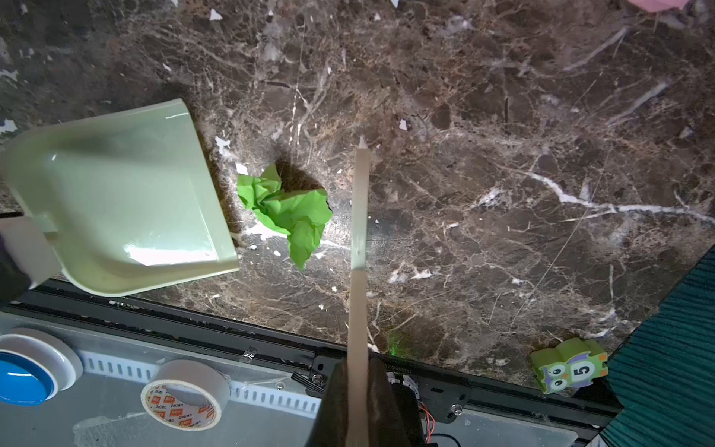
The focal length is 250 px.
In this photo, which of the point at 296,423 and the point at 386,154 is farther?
the point at 296,423

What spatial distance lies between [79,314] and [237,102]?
29.2 centimetres

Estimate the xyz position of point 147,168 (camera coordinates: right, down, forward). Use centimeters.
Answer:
(-17.2, -4.9, 20.8)

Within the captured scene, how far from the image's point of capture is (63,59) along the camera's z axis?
0.183m

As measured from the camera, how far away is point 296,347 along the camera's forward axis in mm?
295

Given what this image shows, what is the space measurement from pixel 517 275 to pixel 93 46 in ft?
1.293

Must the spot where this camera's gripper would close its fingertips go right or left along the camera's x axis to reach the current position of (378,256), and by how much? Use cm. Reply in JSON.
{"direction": "right", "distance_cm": 2.5}

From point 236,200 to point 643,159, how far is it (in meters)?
0.344

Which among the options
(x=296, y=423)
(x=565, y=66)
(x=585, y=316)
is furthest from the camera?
(x=296, y=423)

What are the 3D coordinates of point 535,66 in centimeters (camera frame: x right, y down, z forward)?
(13.1, -11.2, 18.2)

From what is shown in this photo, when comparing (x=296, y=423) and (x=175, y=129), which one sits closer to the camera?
(x=175, y=129)

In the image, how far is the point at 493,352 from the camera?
294 mm

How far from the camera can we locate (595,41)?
0.575ft

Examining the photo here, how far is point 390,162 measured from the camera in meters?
0.210

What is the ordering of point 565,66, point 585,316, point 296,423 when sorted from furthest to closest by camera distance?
1. point 296,423
2. point 585,316
3. point 565,66

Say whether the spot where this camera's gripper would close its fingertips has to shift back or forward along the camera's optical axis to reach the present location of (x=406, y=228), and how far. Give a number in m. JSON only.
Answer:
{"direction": "forward", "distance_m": 0.139}

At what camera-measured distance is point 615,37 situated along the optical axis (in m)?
0.174

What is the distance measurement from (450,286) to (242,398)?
294mm

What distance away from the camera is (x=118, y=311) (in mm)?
275

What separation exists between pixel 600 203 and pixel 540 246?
0.187 ft

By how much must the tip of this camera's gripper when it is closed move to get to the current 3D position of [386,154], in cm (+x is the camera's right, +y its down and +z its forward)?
(2.8, -11.0, 11.3)

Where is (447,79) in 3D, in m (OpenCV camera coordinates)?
(0.069, -0.106, 0.186)

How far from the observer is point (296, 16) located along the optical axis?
0.172 m

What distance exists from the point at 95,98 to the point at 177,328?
21.8cm

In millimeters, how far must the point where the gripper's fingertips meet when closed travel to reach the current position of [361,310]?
23

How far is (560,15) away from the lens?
0.170 meters

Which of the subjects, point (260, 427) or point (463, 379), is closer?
point (463, 379)
